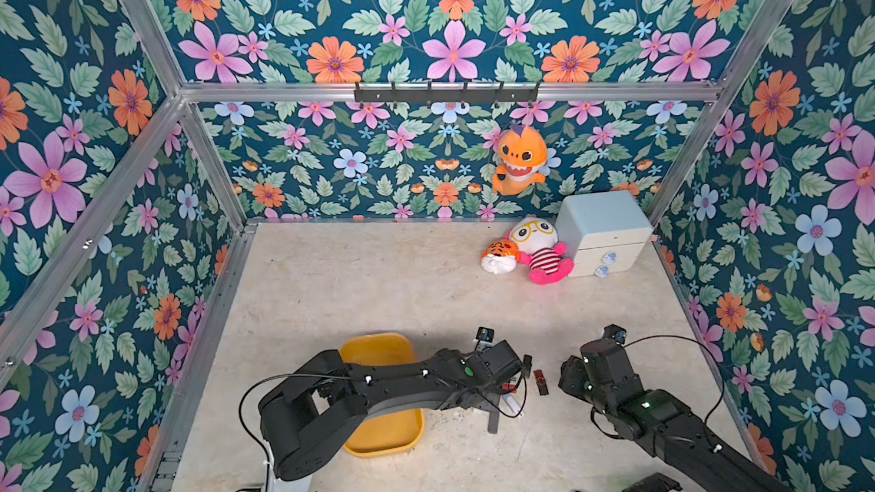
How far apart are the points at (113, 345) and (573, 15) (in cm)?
107.5
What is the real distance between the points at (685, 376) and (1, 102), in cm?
128.8
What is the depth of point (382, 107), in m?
1.00
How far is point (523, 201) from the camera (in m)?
1.22
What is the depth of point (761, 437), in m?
0.88
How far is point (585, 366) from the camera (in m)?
0.69
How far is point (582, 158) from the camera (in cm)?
111.7
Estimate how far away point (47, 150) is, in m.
0.66
